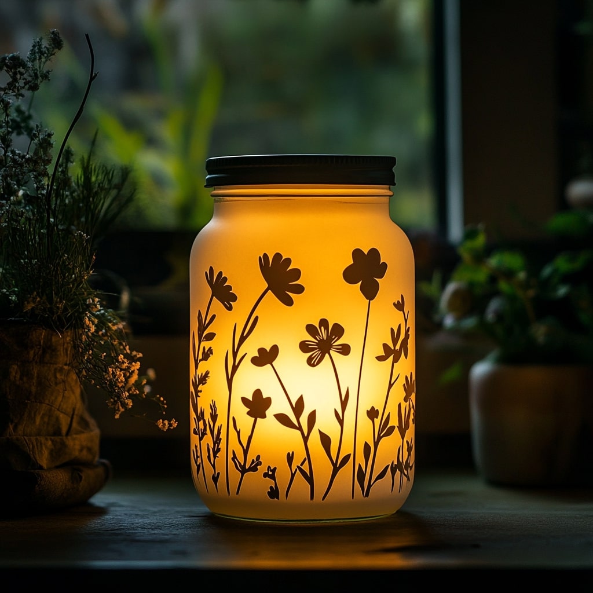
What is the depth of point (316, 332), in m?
0.740
